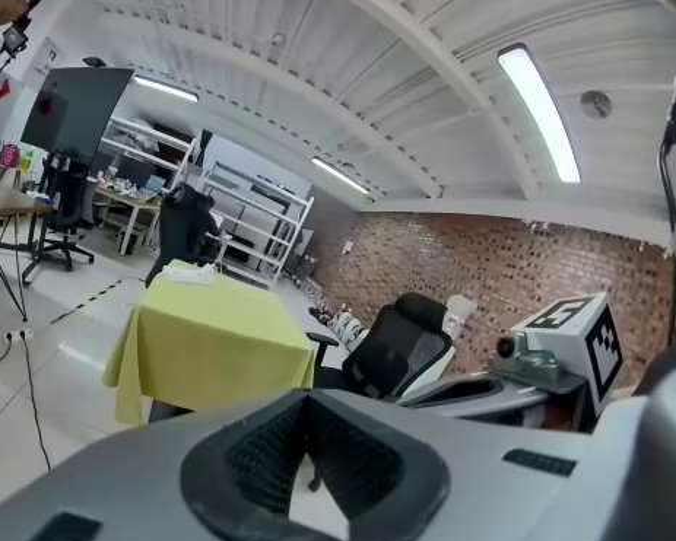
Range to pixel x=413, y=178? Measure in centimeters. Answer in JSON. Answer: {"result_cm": 316.2}
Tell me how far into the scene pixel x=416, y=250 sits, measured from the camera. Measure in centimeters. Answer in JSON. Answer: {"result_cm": 333.7}
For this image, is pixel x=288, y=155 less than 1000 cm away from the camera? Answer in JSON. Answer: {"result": true}
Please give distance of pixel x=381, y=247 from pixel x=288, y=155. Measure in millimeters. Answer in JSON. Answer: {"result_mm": 2586}
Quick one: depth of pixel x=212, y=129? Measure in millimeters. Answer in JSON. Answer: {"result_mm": 3449}
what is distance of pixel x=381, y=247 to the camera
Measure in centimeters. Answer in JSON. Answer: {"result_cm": 405.6}
